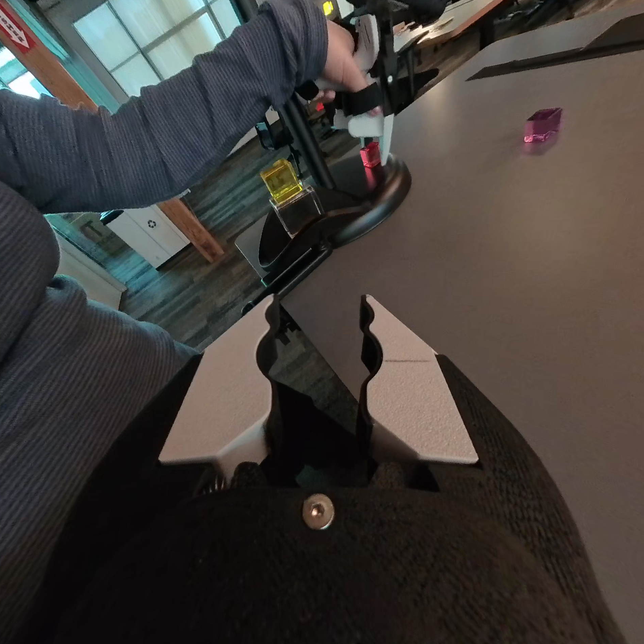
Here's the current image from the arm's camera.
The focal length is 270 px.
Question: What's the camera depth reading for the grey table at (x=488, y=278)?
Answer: 24.3 cm

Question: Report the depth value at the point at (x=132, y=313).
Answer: 299.2 cm

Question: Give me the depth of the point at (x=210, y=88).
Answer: 27.2 cm

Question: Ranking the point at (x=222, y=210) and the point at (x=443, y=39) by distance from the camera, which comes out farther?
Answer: the point at (x=222, y=210)

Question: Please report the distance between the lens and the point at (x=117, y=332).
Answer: 25.7 cm

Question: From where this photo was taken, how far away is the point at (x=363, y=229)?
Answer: 37.1 cm

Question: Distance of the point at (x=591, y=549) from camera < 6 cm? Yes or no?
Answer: no

